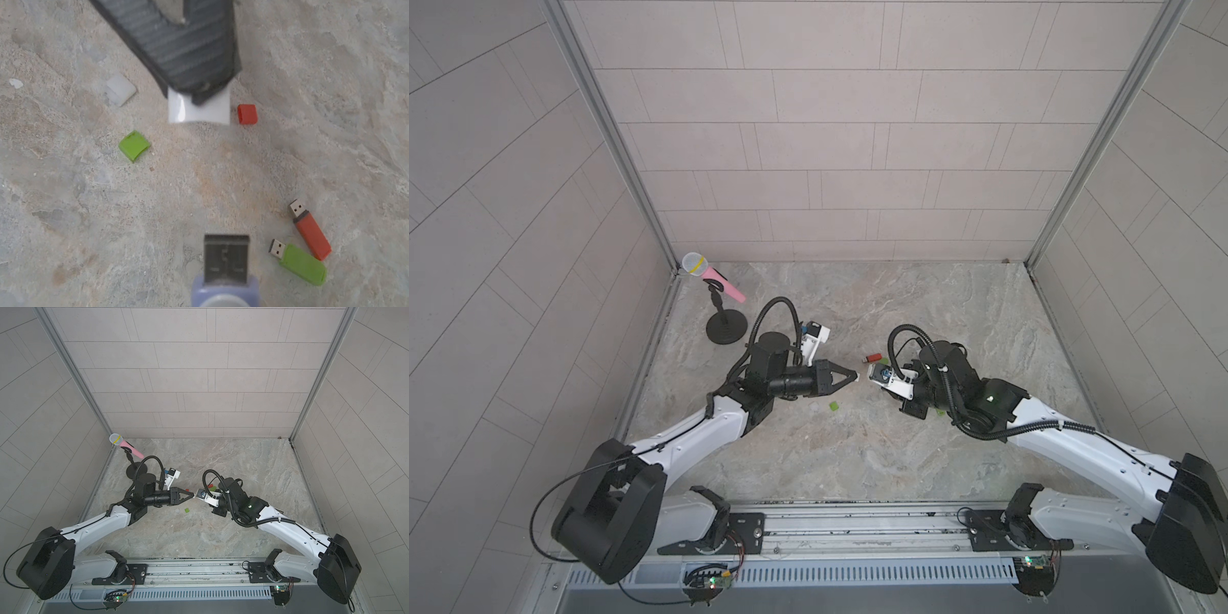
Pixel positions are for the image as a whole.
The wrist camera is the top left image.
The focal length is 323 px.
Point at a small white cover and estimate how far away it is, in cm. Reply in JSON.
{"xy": [199, 114], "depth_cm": 8.3}
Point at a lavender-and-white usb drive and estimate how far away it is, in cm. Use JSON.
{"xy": [226, 294], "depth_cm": 8.2}
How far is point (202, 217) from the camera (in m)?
0.270
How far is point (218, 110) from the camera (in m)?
0.083
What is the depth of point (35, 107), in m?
0.249
